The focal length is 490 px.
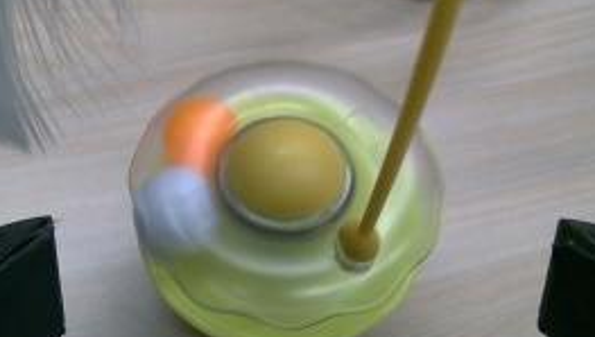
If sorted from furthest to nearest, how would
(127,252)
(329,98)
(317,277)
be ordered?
(127,252) → (329,98) → (317,277)

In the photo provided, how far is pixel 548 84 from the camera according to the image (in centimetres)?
25.3

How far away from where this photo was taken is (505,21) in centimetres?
27.3

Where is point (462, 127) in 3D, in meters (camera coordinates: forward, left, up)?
(0.230, -0.073, 0.018)

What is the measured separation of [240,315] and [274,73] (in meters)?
0.07

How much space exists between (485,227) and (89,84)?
0.576 ft

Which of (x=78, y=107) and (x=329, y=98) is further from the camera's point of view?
(x=78, y=107)

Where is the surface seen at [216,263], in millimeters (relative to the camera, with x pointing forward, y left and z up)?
(119, 20, -23)

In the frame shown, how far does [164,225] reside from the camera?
12.5cm

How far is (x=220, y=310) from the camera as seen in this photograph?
0.12 m

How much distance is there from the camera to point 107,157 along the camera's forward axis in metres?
0.19

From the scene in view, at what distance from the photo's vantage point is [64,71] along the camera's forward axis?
0.21 m

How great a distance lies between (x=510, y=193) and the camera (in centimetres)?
21.5

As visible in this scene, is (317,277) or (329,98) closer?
(317,277)

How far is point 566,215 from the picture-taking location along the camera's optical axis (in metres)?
0.21

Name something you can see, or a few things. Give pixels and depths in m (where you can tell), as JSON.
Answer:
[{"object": "orange ball", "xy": [200, 127], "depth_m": 0.138}, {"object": "white feather", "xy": [7, 30]}, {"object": "white ball", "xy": [177, 209], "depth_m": 0.126}, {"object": "yellow-green toy", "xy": [286, 213], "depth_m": 0.123}, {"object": "yellow stalk", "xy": [419, 84]}]

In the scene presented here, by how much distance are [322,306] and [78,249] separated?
10.1 cm
